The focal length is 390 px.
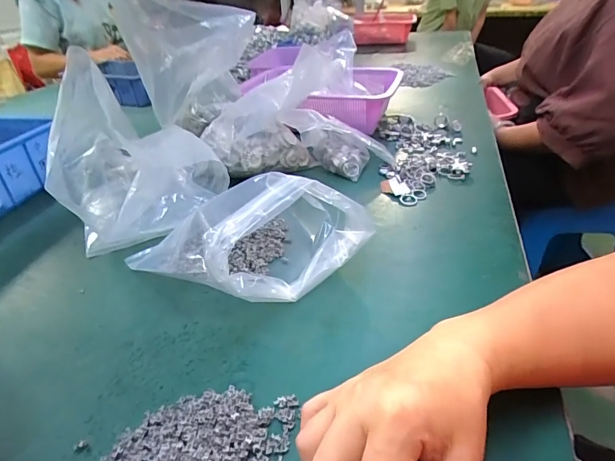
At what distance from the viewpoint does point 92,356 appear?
32.7 cm

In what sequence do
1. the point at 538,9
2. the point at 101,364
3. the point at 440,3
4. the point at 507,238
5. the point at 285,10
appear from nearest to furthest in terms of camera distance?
the point at 101,364
the point at 507,238
the point at 440,3
the point at 538,9
the point at 285,10

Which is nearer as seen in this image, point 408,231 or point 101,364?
point 101,364

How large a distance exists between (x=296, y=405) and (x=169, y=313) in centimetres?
15.7

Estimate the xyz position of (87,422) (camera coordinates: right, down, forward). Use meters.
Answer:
(-0.157, 0.137, 0.280)

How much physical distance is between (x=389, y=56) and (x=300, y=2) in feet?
1.227

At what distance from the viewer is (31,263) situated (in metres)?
0.448

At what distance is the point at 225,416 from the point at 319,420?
0.077m

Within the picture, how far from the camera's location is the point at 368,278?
0.387m

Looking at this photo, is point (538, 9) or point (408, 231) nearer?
point (408, 231)

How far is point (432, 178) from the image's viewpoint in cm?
54.9

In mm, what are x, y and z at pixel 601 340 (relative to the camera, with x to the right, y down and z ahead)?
(186, 70, 248)

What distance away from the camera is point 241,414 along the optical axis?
0.882 ft

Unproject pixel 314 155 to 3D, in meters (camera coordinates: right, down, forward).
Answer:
(0.012, -0.120, 0.628)

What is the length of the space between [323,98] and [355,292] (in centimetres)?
40.8

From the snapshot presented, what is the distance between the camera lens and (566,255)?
47.99 inches

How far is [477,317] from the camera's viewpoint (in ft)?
0.892

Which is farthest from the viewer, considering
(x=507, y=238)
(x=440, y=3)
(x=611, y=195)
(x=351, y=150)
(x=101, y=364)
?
(x=440, y=3)

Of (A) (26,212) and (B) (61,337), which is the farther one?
(A) (26,212)

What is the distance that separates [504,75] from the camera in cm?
104.0

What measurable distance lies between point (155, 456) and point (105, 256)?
10.74 inches

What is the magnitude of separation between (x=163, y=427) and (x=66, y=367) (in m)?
0.119

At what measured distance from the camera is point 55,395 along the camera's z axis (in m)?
0.299
